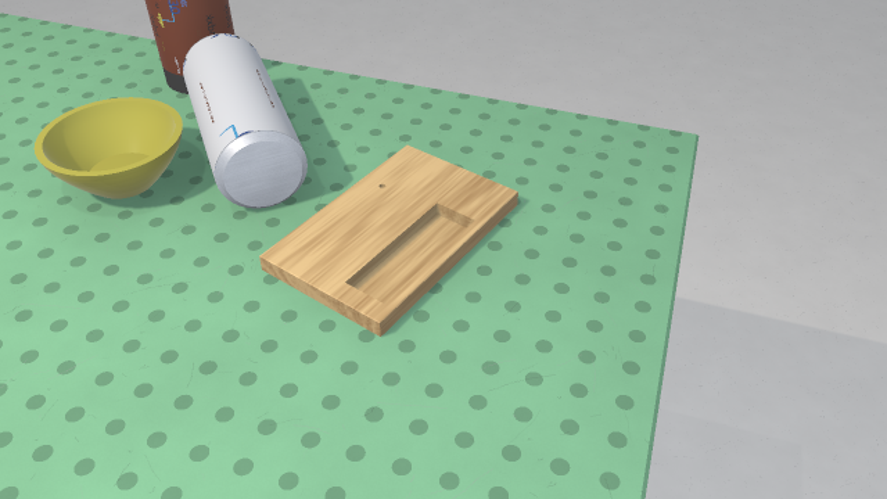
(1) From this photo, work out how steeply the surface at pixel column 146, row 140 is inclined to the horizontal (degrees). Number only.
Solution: 52
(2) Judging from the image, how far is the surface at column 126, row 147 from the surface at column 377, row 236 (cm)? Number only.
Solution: 19
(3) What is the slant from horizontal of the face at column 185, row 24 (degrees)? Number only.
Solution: 90
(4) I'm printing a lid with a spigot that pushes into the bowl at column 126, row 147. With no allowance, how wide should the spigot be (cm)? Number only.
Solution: 7
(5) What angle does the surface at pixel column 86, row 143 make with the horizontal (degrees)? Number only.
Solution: 54
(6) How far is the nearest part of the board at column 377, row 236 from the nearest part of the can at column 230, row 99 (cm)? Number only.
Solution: 2
